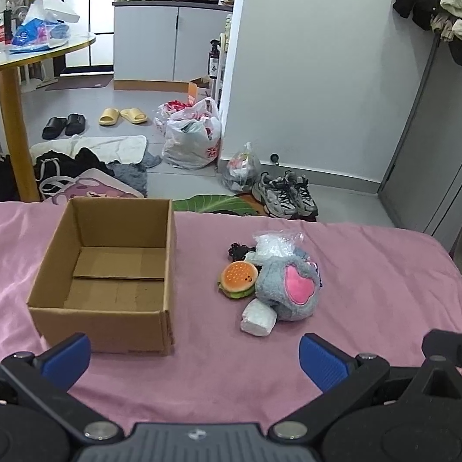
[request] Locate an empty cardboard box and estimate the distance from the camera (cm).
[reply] column 108, row 273, 45.5cm
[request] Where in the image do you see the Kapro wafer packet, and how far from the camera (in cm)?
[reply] I can't answer that: there isn't a Kapro wafer packet in the photo.
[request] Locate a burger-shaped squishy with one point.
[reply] column 239, row 280
